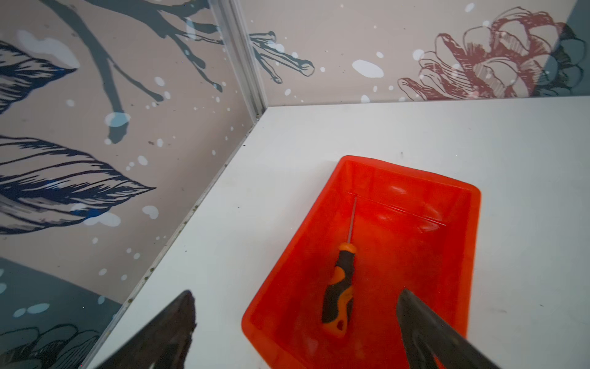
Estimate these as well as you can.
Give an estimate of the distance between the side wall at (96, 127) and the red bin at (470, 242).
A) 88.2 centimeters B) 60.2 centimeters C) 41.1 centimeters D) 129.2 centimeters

C

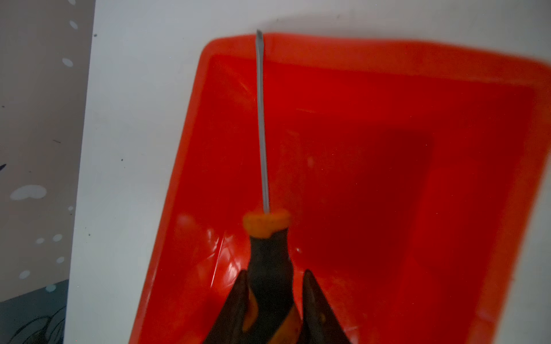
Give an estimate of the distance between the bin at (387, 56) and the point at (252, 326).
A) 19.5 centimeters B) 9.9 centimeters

B

